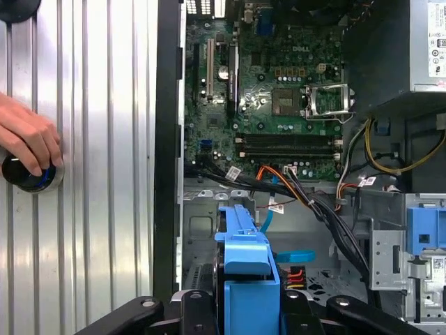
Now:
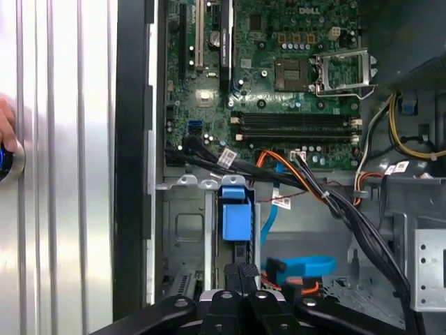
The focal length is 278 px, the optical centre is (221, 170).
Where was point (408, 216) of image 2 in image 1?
[374, 220]
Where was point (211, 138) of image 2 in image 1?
[219, 154]
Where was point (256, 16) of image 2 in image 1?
[256, 53]
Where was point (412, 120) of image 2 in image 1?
[385, 139]
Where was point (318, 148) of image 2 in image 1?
[307, 163]
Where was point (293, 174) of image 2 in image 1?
[285, 185]
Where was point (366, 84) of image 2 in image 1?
[346, 111]
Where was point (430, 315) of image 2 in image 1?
[384, 293]
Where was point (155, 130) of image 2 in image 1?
[182, 157]
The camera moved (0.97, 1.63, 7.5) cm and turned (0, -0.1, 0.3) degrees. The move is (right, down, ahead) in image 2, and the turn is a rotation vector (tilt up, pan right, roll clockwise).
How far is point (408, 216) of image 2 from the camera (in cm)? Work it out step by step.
Match in image 1: (374, 220)
Lens distortion: small
With the camera's turn undone = (374, 220) rotated by (0, 0.1, -0.3) degrees = (375, 219)
Disparity in x = 375 - 408 = -33 px
Pixels from centre = 375 - 221 = 154 px
Depth = (focal length × move right - pixels from centre × move ahead) / disparity = (278 × 0.97 - 154 × 7.5) / (-33) = (269.66 - 1155) / (-33) = -885.34 / (-33) = 26.8 cm
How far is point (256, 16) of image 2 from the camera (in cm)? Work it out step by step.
Match in image 1: (256, 53)
Lens distortion: small
With the camera's turn undone = (256, 53) rotated by (0, 0.1, -0.3) degrees = (256, 53)
Disparity in y = 53 - 16 = 37 px
Pixels from centre = 53 - 170 = -117 px
Depth = (focal length × move down - pixels from centre × move ahead) / disparity = (278 × 1.63 - (-117) × 7.5) / 37 = (453.14 - (-877.5)) / 37 = 1330.64 / 37 = 36.0 cm
